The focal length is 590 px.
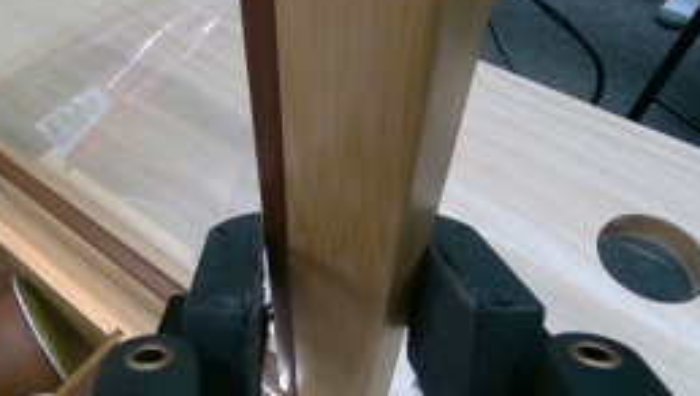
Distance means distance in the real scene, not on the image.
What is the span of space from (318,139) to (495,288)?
3.0cm

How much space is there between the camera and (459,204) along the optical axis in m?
0.310

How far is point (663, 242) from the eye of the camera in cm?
30.9

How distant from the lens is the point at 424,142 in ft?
0.222

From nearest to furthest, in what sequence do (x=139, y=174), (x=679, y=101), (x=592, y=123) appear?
(x=139, y=174), (x=592, y=123), (x=679, y=101)

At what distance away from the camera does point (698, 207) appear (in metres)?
0.315

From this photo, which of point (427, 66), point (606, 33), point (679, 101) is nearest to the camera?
point (427, 66)

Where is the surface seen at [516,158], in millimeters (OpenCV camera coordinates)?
(89, -21, 332)

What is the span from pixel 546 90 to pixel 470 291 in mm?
316

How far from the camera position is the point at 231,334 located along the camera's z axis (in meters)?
0.071

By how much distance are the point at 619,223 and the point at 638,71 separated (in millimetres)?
1206

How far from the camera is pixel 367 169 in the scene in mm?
71

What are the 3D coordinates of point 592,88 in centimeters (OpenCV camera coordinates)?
(51.3, -23.3, 133.4)

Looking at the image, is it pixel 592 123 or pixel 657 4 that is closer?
pixel 592 123

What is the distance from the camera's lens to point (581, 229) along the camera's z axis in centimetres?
30.4

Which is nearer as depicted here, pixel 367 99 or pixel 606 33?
pixel 367 99

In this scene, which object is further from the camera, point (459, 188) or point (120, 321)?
point (459, 188)

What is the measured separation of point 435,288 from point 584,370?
2.4 cm

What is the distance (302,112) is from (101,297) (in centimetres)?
14.1

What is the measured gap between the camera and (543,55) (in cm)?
139.8

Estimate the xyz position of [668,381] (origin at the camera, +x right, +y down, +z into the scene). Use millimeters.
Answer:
(130, 76, 255)

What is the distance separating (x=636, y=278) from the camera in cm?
29.1

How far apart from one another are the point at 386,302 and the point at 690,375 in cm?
22.5
